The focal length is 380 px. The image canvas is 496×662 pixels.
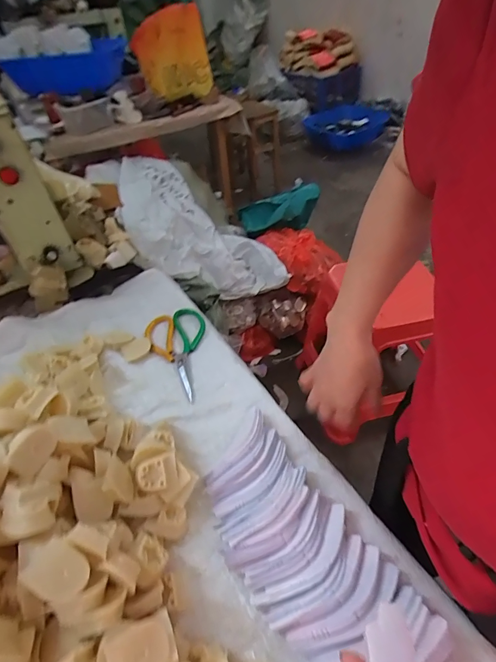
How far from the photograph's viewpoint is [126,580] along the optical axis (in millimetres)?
333

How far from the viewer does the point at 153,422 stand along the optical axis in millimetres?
545

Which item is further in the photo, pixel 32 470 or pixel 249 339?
pixel 249 339

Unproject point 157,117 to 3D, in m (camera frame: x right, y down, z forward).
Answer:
(-0.371, -0.877, 1.579)

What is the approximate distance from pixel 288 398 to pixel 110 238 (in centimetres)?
86.2

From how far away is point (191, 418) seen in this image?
0.549 m

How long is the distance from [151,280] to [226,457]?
43.4cm

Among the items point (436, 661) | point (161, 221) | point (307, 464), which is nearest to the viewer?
point (436, 661)

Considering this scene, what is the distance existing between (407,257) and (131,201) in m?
1.187

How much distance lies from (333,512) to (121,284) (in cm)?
57.1

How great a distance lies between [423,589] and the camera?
38.8 centimetres

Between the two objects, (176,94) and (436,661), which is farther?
(176,94)

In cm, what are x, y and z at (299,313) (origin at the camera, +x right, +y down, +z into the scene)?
(20.1, -6.9, 149.9)

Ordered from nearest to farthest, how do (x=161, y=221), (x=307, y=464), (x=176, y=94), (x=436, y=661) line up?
(x=436, y=661)
(x=307, y=464)
(x=161, y=221)
(x=176, y=94)

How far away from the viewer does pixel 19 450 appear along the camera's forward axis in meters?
0.363

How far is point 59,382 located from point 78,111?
4.286 ft

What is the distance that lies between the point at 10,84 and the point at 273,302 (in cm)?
178.9

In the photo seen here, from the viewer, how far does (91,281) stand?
2.537 feet

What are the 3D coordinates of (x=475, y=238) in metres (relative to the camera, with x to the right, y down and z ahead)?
(0.116, -0.047, 0.196)

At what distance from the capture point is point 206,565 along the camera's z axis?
1.373 ft

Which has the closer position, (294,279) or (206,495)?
(206,495)

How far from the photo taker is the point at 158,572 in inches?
14.74

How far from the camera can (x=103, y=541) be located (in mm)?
328
